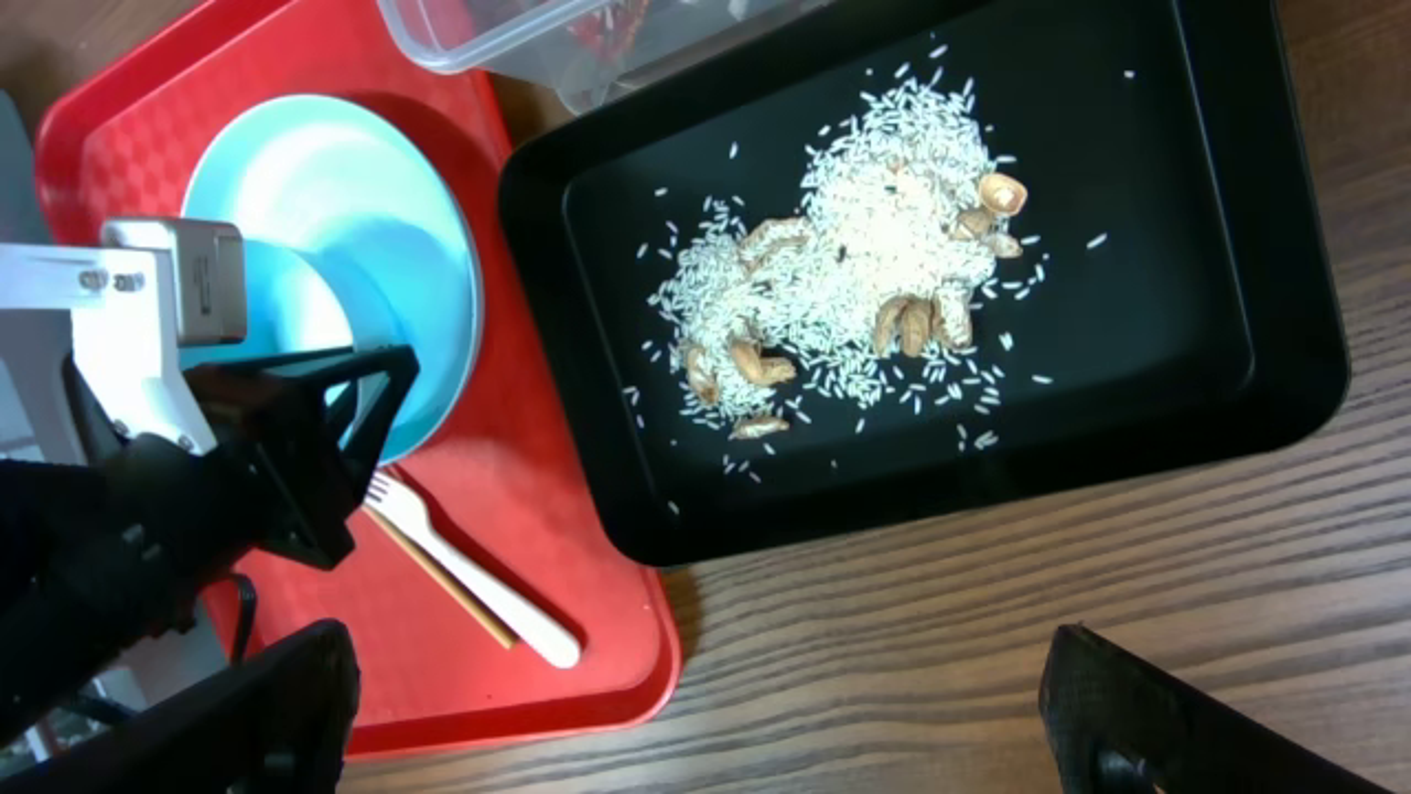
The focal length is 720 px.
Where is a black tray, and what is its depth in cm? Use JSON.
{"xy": [1178, 327], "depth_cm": 26.6}
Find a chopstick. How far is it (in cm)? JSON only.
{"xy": [424, 561], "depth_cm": 38.5}
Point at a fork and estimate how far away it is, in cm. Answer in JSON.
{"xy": [393, 499], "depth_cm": 38.3}
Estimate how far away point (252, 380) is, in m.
0.25
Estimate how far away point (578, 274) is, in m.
0.33
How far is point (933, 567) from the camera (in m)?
0.31
